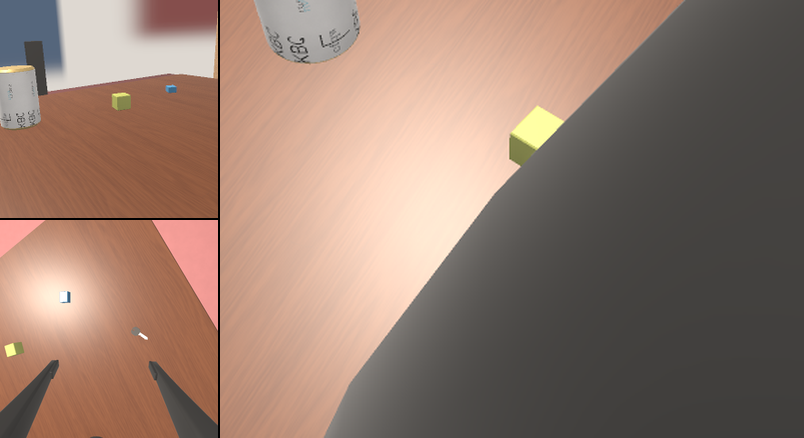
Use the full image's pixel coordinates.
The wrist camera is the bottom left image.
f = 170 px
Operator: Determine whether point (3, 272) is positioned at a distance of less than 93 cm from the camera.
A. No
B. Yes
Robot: B.
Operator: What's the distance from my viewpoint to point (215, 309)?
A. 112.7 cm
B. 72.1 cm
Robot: A.
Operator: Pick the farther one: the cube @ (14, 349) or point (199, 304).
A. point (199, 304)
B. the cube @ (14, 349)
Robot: B.
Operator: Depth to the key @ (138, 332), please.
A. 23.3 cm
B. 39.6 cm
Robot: B.
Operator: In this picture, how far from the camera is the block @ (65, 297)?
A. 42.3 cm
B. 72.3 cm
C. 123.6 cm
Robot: A.
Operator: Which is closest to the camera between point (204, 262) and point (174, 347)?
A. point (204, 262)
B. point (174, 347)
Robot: B.
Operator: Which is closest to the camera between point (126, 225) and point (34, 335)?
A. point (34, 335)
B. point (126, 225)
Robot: B.
